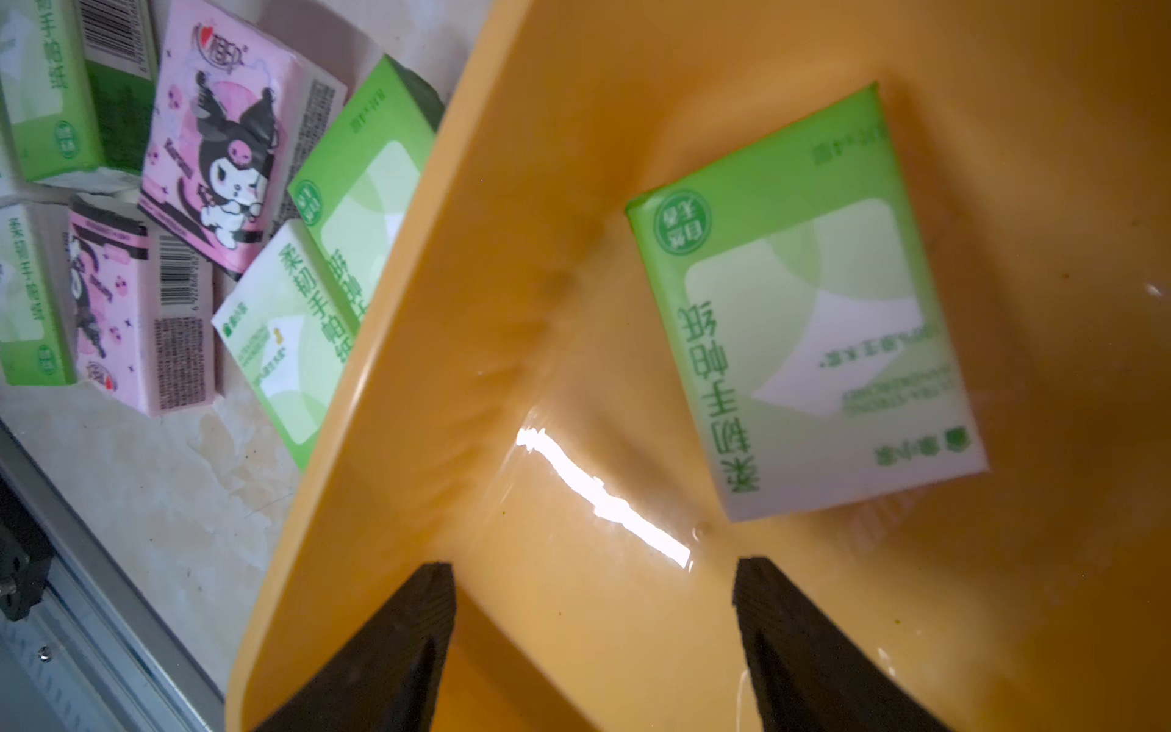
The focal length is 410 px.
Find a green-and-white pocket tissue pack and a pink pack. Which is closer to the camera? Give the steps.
Green-and-white pocket tissue pack: pixel (778, 242), depth: about 8.4 cm
Pink pack: pixel (246, 105), depth: about 13.2 cm
Depths: 8.4 < 13.2
Closer to the camera: green-and-white pocket tissue pack
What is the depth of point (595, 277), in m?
0.12
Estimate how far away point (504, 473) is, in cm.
14.6
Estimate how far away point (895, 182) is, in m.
0.08
